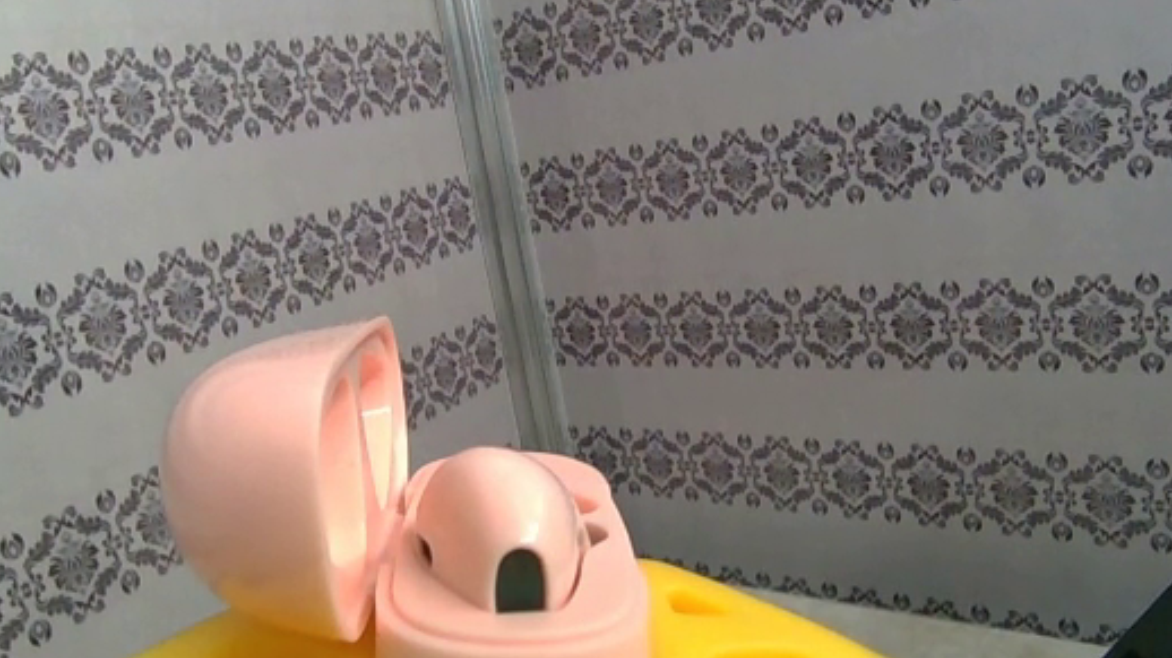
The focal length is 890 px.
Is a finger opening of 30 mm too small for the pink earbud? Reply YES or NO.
NO
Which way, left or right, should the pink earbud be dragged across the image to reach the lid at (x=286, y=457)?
left
